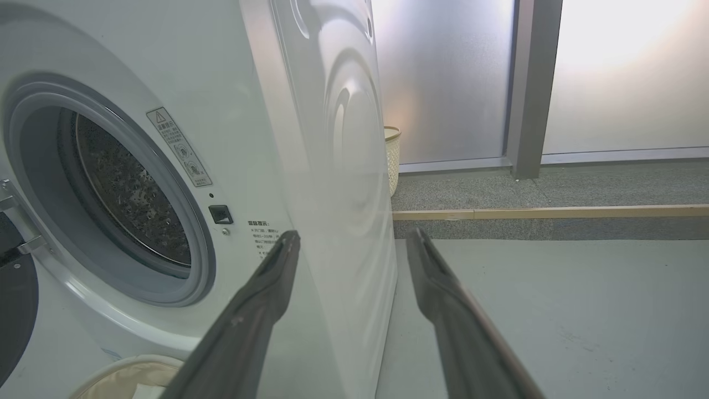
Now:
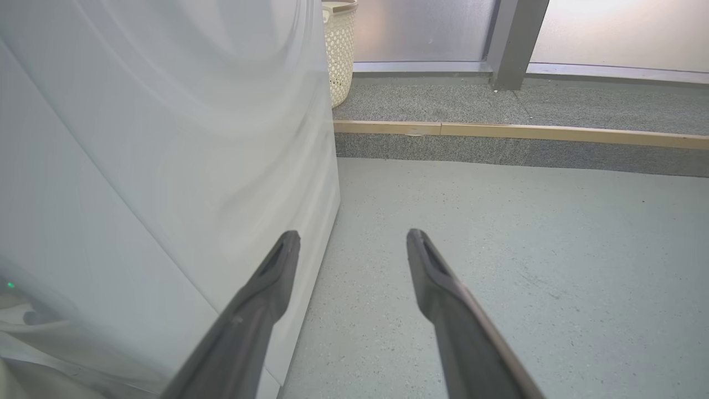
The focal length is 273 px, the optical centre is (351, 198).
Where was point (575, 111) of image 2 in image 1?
[589, 192]
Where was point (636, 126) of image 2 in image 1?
[644, 201]
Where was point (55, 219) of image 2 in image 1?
[321, 272]
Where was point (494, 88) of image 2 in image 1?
[515, 178]
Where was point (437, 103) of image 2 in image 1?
[469, 193]
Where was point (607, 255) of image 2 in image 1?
[634, 314]
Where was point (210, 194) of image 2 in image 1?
[349, 265]
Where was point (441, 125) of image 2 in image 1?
[474, 211]
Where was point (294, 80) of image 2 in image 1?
[376, 197]
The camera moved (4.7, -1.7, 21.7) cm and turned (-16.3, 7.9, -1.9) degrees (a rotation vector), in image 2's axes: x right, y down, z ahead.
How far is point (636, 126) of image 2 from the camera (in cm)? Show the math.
In image 1: (644, 201)
Lens distortion: too large to triangulate
Estimated depth ≈ 68.7 cm
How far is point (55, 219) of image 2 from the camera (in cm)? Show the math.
In image 1: (321, 272)
Lens distortion: too large to triangulate
Estimated depth ≈ 11.6 cm
